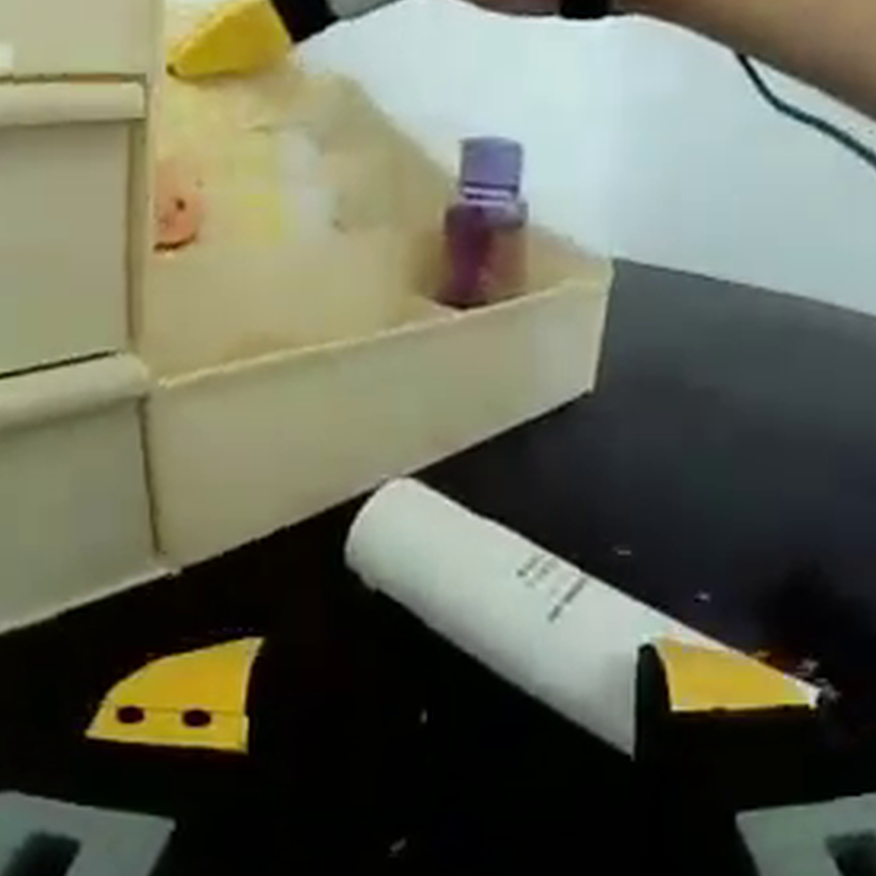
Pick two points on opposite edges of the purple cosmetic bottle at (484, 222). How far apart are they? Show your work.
True size ≈ 3.4 cm
Opposite edges: (444, 221), (523, 224)
Apparent size = sqrt((523 - 444)^2 + (224 - 221)^2) = 79 px
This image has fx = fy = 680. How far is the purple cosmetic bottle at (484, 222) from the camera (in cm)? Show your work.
Distance from the camera = focal length * true size / apparent size = 680 * 3.4 / 79 = 29.3 cm
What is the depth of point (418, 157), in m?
0.356
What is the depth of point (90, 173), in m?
0.120
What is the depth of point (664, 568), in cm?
17.6
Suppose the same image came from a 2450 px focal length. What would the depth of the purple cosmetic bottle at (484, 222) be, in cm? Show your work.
Distance from the camera = focal length * true size / apparent size = 2450 * 3.4 / 79 = 105.4 cm
